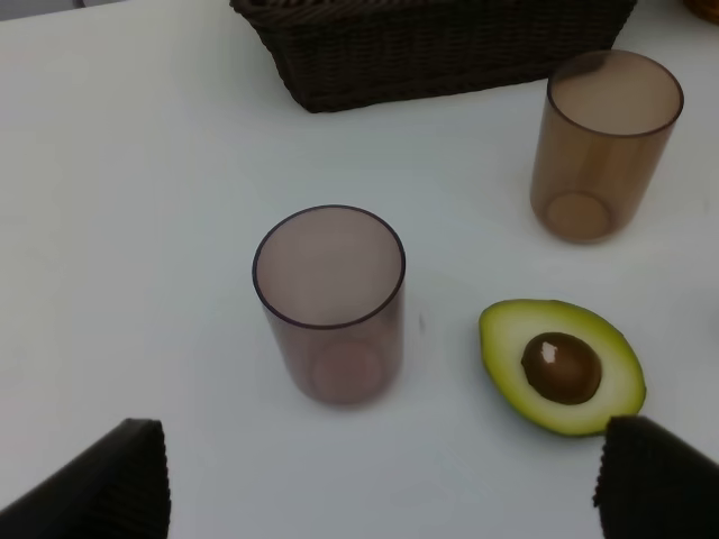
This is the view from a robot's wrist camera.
Assess if the surface at 355,368 is at a larger distance from the camera than the surface at 612,440. Return a boolean.
True
Along the viewing direction, how far away is the surface at 184,203? Give it in cm. Round it. Tell me briefly.
Depth: 48 cm.
Assess if the surface at 466,56 is at a larger distance from the camera than the surface at 339,402. Return a boolean.
True
depth from camera for the surface at 591,323
Give it in cm. Round it. Tell me briefly.
I'd say 36 cm.
is the surface at 488,485 further away than 80 cm from cam
Return a boolean.
False
Determine the distance from the surface at 184,203 to the surface at 355,368. Give it in cm. Round it. Tell me briefly.
It comes to 21 cm.
